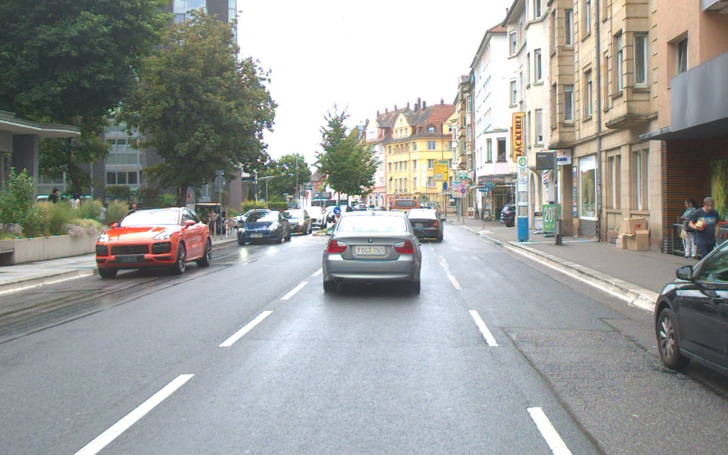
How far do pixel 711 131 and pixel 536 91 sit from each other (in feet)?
77.6

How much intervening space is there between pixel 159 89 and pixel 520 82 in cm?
2275

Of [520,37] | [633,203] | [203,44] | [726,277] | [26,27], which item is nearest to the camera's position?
[726,277]

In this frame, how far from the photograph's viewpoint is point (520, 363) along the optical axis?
816 cm

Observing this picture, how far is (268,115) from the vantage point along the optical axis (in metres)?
47.0

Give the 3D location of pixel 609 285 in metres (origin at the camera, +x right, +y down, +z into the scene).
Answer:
(4.99, 1.12, 16.32)

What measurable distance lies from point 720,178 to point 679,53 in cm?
356

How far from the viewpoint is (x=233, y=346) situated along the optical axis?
353 inches

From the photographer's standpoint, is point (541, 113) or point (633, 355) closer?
point (633, 355)

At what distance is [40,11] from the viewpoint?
126 ft

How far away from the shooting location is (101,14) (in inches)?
1558

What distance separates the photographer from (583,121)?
111ft

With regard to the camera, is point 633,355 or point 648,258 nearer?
point 633,355

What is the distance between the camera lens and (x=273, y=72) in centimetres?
5363

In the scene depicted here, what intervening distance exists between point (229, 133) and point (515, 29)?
21.5 metres

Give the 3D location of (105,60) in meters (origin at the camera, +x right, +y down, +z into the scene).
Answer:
(-12.37, -7.69, 39.69)

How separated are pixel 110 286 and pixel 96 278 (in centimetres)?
293

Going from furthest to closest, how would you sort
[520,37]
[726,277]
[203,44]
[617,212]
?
1. [520,37]
2. [203,44]
3. [617,212]
4. [726,277]

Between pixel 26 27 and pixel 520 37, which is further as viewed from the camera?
pixel 520 37

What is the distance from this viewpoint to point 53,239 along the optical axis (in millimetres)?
26988

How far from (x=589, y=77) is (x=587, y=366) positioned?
27.3 m

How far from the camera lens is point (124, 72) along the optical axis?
41360 millimetres

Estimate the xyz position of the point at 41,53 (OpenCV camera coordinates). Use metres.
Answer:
(-15.18, -7.83, 39.07)
